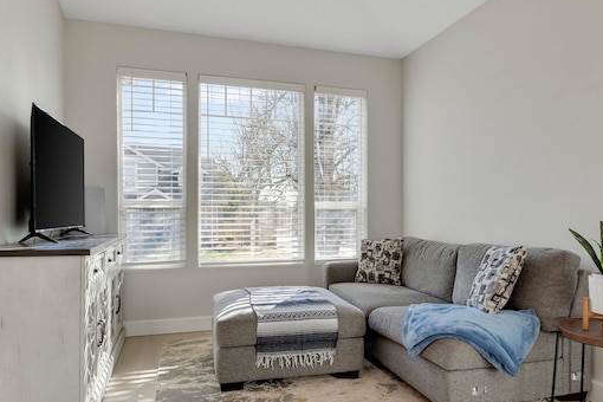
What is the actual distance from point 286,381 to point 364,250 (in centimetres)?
158

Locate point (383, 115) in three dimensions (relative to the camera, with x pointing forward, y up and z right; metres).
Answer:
(4.77, 0.92, 0.89)

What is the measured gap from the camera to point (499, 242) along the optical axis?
3.30m

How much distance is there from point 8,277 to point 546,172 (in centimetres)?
315

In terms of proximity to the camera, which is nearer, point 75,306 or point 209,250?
point 75,306

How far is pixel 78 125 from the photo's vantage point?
400cm

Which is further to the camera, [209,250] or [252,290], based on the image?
[209,250]

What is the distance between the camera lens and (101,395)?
258cm

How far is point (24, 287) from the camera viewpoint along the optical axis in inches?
84.4

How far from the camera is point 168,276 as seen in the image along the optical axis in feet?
13.5

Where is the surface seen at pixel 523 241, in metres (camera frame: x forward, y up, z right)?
(3.06, -0.29, 1.58)

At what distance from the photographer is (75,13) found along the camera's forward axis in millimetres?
3950

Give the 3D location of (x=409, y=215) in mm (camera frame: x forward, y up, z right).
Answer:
(4643, -158, 1153)

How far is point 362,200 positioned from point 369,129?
76 centimetres

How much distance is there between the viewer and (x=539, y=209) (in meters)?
2.93

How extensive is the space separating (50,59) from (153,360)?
7.93 ft

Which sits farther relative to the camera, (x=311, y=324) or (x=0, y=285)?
(x=311, y=324)

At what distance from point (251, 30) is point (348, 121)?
1.31 m

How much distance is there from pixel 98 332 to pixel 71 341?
0.47 m

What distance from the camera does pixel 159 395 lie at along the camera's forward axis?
2.68 m

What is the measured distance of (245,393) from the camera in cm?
267

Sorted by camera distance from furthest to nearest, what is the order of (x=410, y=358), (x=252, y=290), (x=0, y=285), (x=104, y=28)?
(x=104, y=28) → (x=252, y=290) → (x=410, y=358) → (x=0, y=285)

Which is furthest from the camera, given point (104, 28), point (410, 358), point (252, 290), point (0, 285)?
point (104, 28)
